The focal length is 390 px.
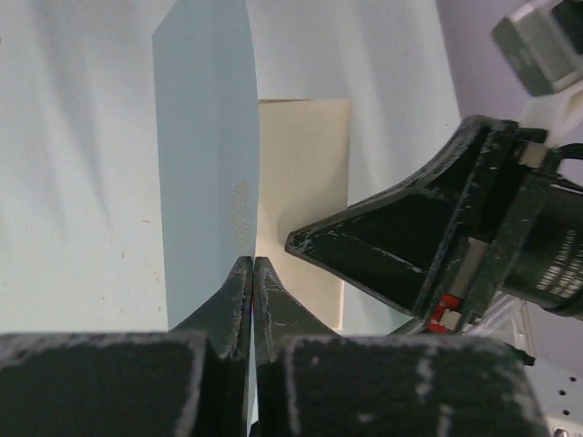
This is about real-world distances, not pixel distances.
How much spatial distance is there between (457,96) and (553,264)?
2.056 ft

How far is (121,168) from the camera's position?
352 millimetres

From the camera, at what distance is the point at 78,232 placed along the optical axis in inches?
12.92

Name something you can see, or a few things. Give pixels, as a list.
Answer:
- envelope (205, 155)

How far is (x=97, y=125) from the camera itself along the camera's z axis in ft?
1.120

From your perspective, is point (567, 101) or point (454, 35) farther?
point (454, 35)

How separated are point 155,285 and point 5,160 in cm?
16.5

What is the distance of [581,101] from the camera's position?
0.173 meters

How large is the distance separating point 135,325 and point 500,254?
0.306 m

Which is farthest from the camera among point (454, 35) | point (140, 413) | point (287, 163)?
point (454, 35)

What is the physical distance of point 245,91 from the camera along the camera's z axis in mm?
143

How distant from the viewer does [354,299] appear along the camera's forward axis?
20.38 inches

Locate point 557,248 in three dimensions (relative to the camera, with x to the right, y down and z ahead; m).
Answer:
(0.115, 0.013, 0.179)

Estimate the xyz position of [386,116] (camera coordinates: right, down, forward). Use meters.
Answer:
(0.135, -0.147, 0.573)

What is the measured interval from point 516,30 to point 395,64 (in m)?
0.441

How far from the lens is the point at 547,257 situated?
7.08 inches

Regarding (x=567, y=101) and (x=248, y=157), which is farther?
(x=567, y=101)

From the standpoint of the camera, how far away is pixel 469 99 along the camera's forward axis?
2.361 feet
